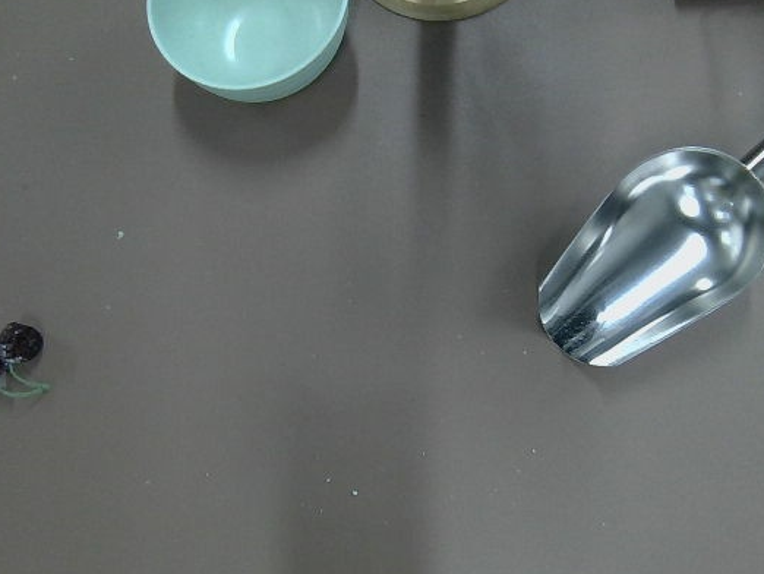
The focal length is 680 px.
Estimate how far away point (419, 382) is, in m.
0.45
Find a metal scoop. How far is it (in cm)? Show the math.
Position in the image: (676, 240)
Edges: (681, 148), (757, 273)
Size in the image = √((757 − 681)² + (273 − 148)²) = 146 px
True size ≈ 8.9 cm
Distance from the camera = focal length × true size ÷ size in the image = 680 × 8.9 ÷ 146 = 41.5 cm
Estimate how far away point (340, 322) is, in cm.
46.0
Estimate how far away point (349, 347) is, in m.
0.46
